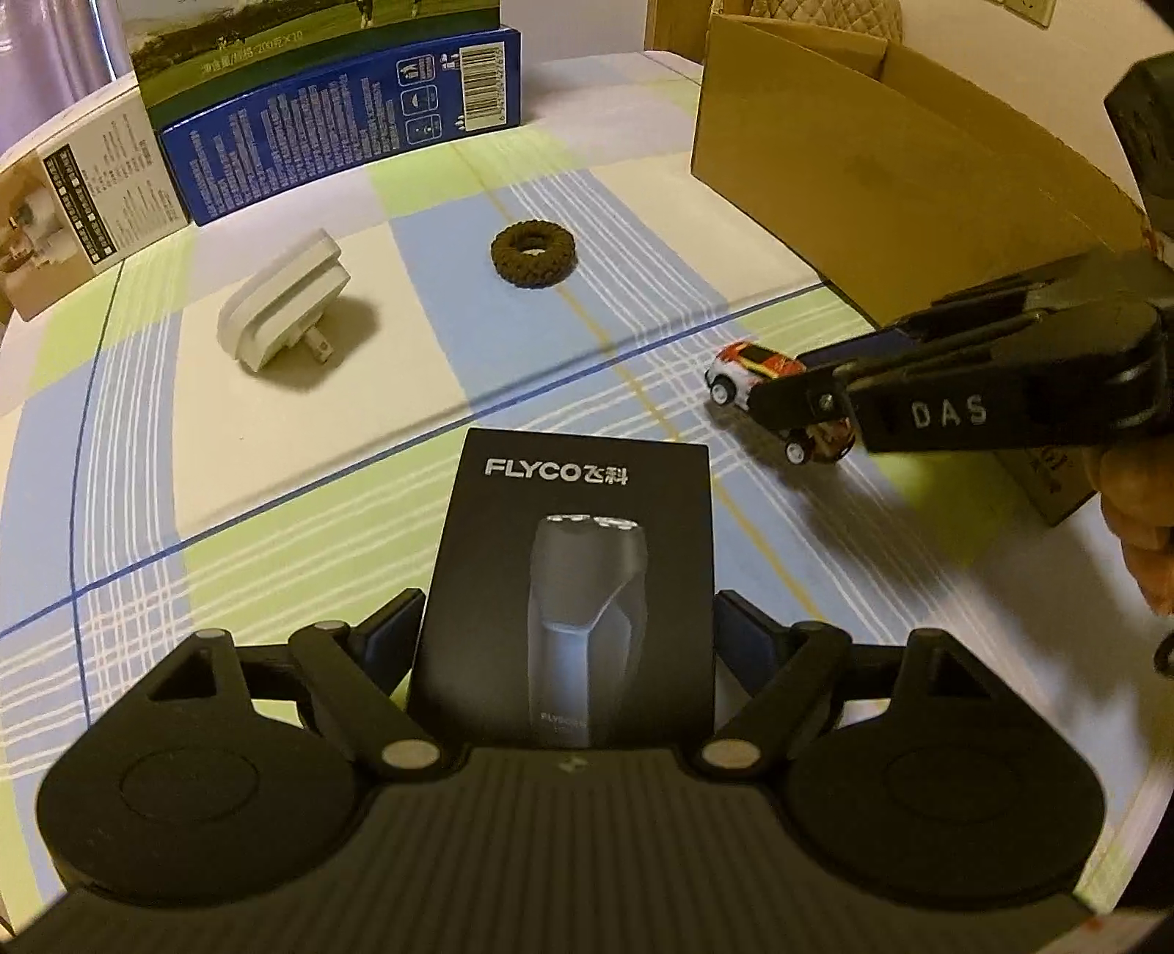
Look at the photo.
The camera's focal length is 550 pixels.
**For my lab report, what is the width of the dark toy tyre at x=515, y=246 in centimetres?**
Approximately 4.5 cm

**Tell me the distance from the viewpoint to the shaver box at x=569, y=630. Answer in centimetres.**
Approximately 12.7 cm

